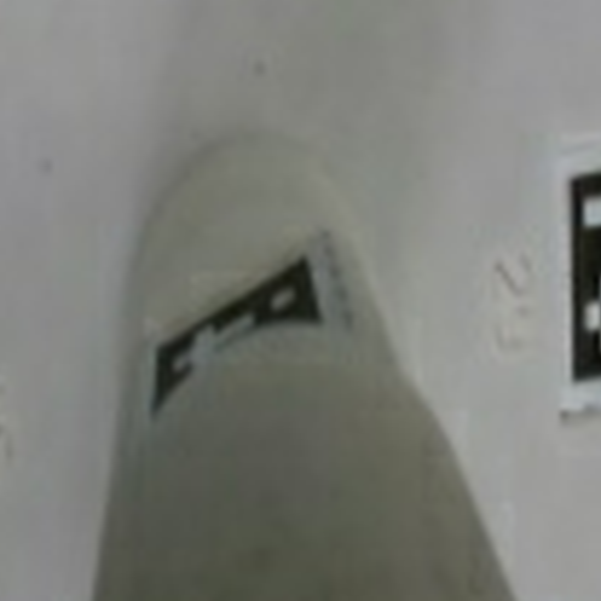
Need depth of the point at (31, 268) from the camera. Measure in centimeters. Round it. Leave out the unit.
14

From the camera's point of view, is the point at (26, 257) more than 8 cm away? Write 1 for yes and 0 for no.
1

Let me know the depth of the point at (511, 343). Measure in centimeters. Round it. Leave out the unit.
15

Is the point at (182, 540) nearer the camera than the point at (511, 286), or is it the reverse?
point at (182, 540)

Estimate the true distance between the point at (26, 257) and the point at (511, 343). Measure in centimeters. Round it. Leave out the unit.
8

Camera distance of the point at (239, 130)? Measure in centimeters. Round it. Leave out the unit.
14

